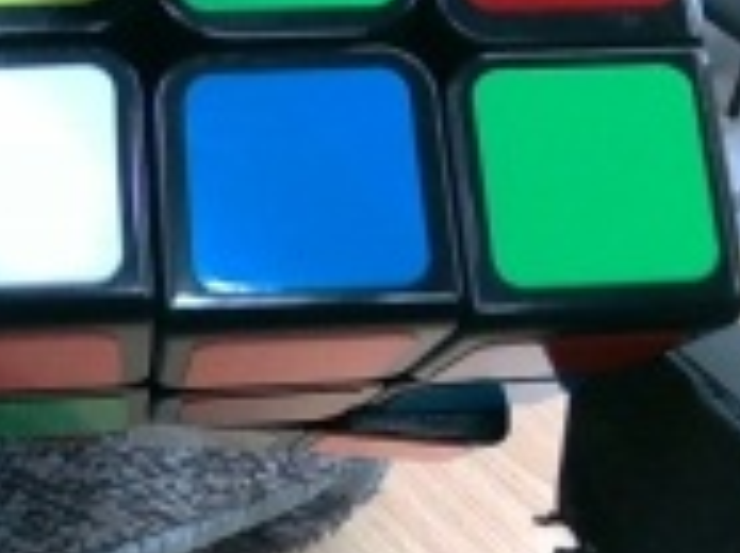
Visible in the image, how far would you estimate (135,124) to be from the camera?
6.6 cm

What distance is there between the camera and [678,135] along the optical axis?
0.073 meters

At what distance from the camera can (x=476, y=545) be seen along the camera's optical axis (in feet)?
0.931

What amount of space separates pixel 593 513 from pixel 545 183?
0.039m

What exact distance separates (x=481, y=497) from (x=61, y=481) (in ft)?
0.556

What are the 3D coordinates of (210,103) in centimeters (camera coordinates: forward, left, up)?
(6.7, 0.9, 1.0)

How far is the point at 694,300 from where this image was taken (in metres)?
0.073

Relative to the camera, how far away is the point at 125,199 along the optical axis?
65 millimetres

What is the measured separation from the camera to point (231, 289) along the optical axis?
0.065 meters

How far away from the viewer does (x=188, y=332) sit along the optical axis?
66 mm

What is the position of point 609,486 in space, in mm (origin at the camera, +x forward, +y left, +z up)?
(97, -18, -17)

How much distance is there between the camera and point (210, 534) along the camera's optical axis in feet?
0.524

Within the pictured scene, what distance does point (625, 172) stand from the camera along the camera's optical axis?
7.2cm

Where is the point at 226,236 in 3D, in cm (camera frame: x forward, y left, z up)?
(6.6, 0.8, 0.2)
